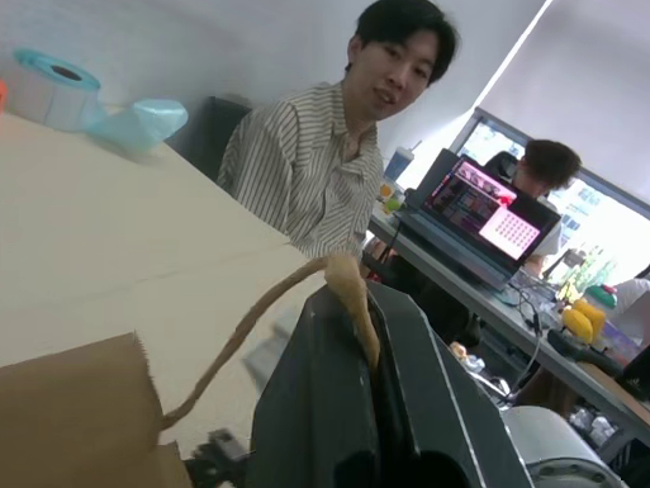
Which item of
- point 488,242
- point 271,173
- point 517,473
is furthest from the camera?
point 488,242

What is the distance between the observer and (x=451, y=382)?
66 millimetres

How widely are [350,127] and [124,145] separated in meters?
0.48

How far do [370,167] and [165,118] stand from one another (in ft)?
1.70

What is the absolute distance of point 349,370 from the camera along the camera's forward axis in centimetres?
6.4

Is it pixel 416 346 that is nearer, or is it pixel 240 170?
pixel 416 346

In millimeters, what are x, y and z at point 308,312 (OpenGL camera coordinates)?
(-3, -10, -75)

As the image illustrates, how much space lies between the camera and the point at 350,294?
0.236 feet

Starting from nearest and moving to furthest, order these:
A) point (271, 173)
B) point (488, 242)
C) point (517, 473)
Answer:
point (517, 473) < point (271, 173) < point (488, 242)

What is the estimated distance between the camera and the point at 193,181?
783 millimetres

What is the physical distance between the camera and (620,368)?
126.3 centimetres

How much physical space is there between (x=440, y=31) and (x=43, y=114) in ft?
2.30

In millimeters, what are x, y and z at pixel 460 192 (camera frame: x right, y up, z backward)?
(401, 153, -1521)

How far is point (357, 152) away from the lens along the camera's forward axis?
3.573 ft

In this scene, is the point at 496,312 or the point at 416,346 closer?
the point at 416,346

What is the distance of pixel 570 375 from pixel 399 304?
125.7 centimetres

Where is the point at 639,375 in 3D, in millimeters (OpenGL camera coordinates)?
(758, -321, -1233)

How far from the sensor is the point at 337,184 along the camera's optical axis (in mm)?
1071

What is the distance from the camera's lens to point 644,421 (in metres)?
1.12

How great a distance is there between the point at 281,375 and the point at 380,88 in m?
0.97

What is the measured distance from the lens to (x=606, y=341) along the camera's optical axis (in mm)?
1347

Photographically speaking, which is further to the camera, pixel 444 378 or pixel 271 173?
pixel 271 173
